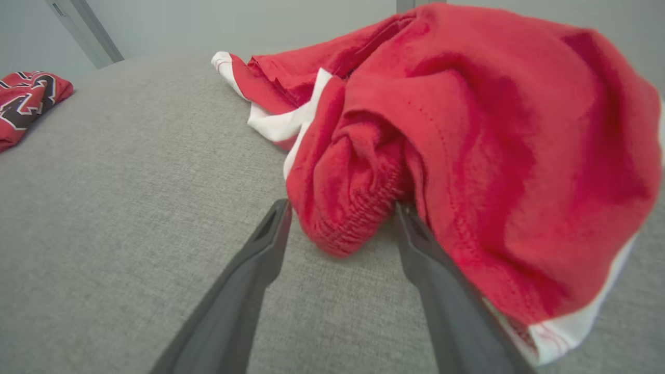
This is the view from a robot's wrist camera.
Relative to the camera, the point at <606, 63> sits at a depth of 3.4 in.
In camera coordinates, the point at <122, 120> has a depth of 9.9 in.
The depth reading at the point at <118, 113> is 10.4 in.
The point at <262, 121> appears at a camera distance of 7.0 in.
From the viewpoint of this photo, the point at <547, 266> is 3.2 in away.
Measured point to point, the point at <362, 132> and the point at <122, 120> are 10.9 in apart.
